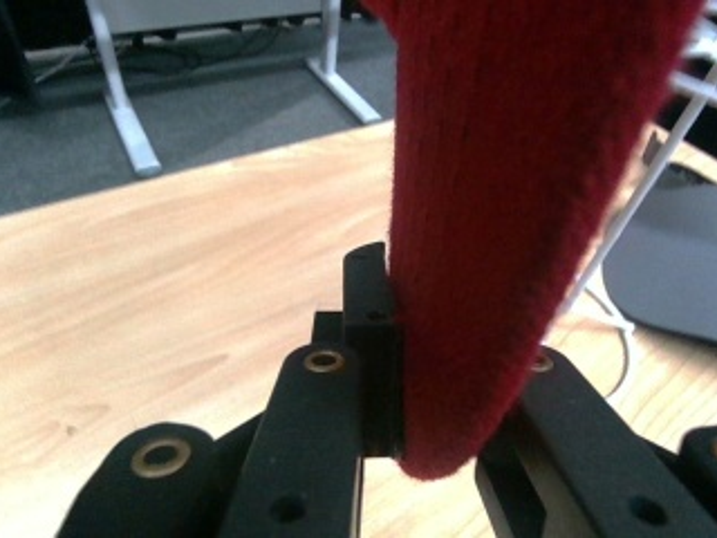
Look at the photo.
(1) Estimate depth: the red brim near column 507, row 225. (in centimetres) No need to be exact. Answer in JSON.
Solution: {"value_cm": 5}
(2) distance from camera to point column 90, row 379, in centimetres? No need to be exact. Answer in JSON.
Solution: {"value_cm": 28}
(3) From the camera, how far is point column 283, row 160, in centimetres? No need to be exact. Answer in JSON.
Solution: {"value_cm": 46}
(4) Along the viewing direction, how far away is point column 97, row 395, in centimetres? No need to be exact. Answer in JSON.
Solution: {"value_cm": 28}
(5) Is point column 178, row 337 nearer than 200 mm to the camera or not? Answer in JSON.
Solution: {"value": false}
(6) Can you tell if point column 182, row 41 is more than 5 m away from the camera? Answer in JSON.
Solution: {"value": false}
